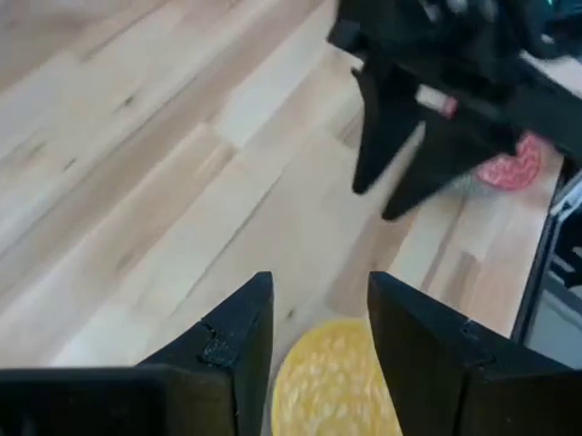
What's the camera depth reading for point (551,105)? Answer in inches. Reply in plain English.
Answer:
I'd say 6.4in.
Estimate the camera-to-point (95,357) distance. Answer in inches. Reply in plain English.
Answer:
Approximately 10.7in.
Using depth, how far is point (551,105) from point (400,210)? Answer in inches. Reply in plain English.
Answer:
About 4.1in apart.
